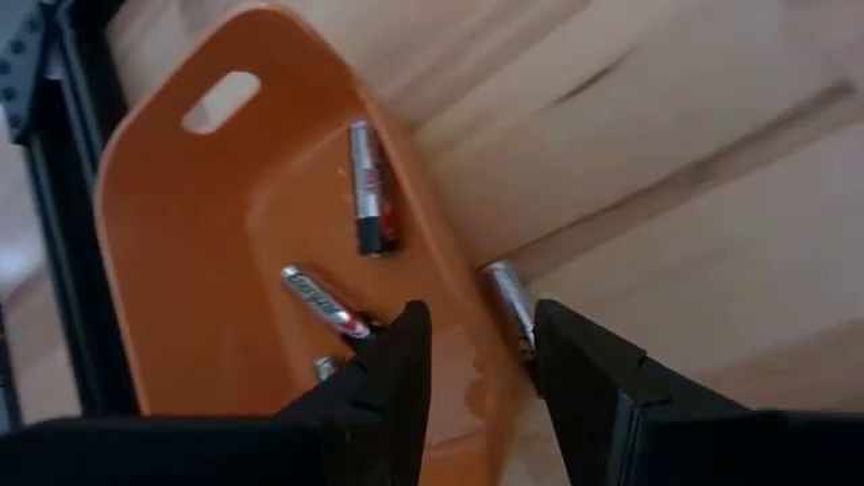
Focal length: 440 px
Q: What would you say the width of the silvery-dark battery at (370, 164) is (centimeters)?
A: My estimate is 1.3 cm.
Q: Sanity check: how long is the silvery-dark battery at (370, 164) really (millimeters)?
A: Approximately 52 mm.
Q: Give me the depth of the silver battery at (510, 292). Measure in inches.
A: I'd say 5.6 in.
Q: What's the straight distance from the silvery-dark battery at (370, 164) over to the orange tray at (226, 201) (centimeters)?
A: It's about 7.4 cm.
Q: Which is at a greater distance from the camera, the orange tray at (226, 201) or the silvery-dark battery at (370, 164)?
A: The orange tray is more distant.
